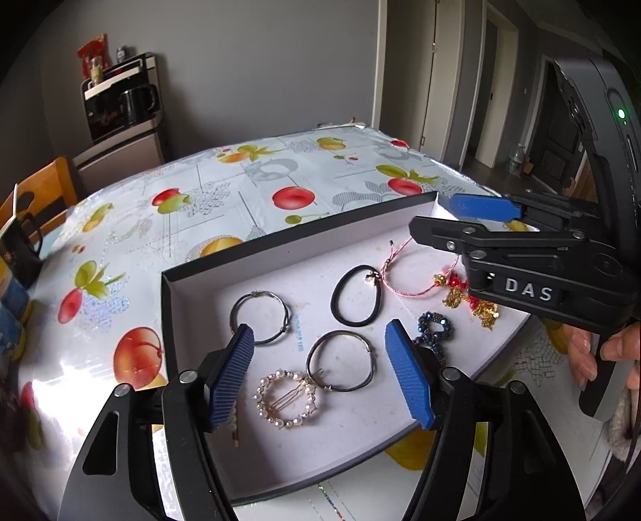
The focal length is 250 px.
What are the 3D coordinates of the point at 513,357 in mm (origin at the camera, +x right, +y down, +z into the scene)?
(168, 81, 155)

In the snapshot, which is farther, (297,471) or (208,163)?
(208,163)

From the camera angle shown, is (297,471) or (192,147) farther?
(192,147)

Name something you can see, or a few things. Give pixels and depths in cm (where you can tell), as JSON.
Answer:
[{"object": "pearl ring brooch", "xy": [286, 399]}, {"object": "white floor", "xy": [192, 281], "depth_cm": 18.4}, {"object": "black hair tie", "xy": [357, 295]}, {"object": "pink cord bracelet", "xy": [404, 277]}]

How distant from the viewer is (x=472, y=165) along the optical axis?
2414 mm

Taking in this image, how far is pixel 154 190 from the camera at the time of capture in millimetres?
354

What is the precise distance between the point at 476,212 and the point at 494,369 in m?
0.128

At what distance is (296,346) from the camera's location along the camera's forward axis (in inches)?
6.73

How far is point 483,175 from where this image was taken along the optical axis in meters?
2.244

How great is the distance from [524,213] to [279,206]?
26.5 centimetres

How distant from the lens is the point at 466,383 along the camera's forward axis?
6.4cm

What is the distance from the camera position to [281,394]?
0.145 meters

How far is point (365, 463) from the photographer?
11.5 centimetres

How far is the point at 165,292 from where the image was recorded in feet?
0.524

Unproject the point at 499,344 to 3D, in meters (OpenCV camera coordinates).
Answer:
(0.154, 0.069, 0.164)

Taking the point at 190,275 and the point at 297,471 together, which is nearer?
the point at 297,471

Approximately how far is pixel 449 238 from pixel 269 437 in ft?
0.528

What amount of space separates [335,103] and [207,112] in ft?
2.496
